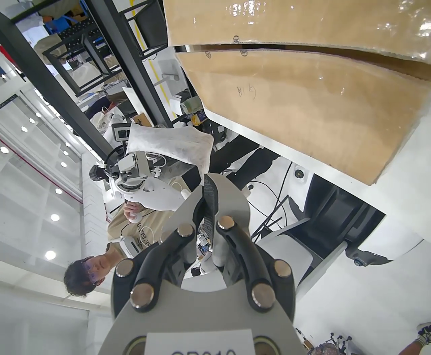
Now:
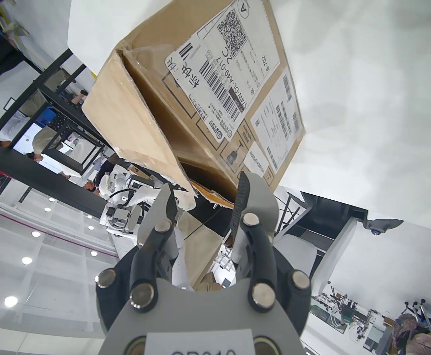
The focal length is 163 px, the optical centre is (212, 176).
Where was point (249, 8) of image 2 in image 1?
out of view
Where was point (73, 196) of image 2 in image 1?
[65, 108]
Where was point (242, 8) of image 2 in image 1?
out of view
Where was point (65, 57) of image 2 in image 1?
out of view
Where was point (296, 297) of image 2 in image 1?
on the gripper
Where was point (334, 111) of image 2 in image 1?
out of view
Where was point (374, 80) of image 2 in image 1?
out of view
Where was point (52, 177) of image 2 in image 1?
[47, 79]
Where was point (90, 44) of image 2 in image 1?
out of view
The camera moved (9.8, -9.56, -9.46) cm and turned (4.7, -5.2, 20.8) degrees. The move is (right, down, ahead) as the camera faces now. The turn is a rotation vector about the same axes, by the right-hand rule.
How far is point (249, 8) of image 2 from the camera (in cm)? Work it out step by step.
In image 1: out of view, so can't triangulate
Depth by eye ≈ 13.3 cm
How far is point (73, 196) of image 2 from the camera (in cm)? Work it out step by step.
In image 1: (65, 108)
Lens distortion: too large to triangulate
Depth by eye ≈ 74.2 cm
